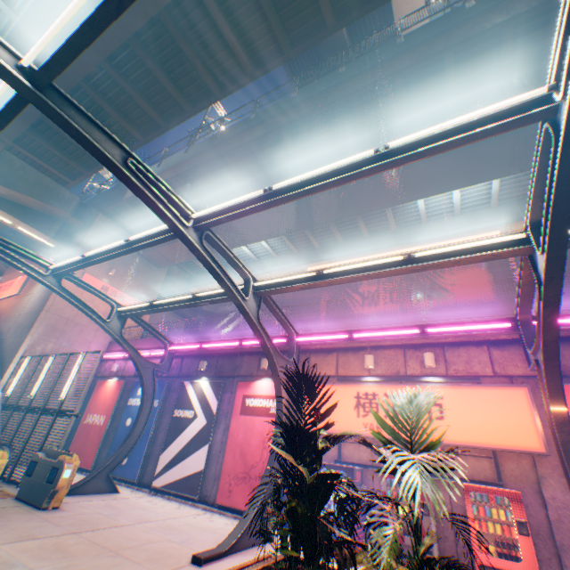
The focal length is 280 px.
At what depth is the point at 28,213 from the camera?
1780cm

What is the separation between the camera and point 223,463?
36.4 ft

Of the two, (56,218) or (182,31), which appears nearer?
(182,31)

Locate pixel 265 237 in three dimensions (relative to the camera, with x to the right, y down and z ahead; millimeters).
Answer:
(-1237, -3077, 18406)

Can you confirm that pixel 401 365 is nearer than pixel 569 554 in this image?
No

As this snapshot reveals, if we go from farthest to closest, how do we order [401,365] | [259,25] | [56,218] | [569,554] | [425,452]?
[56,218] > [259,25] > [401,365] > [569,554] > [425,452]

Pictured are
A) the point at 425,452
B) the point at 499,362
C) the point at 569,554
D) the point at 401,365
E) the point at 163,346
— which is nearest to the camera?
the point at 425,452

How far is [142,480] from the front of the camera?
41.1ft

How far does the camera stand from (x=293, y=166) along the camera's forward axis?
1553cm

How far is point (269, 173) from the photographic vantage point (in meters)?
15.7

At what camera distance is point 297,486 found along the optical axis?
3834 mm

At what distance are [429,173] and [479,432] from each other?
34.8ft

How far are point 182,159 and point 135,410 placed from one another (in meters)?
14.5

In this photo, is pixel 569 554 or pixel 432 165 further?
pixel 432 165

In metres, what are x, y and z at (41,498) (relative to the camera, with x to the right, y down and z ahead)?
(-7.02, 6.15, 8.21)

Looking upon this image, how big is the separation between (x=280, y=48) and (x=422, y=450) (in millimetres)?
13761

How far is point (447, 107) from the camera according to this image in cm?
1180

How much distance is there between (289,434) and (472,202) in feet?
56.8

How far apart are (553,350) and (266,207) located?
6.92 m

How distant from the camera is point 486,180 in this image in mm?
13000

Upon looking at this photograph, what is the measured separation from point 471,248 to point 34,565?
1045 centimetres

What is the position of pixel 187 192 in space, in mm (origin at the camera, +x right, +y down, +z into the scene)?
(-6250, -5908, 18266)

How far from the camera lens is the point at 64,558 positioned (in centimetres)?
536
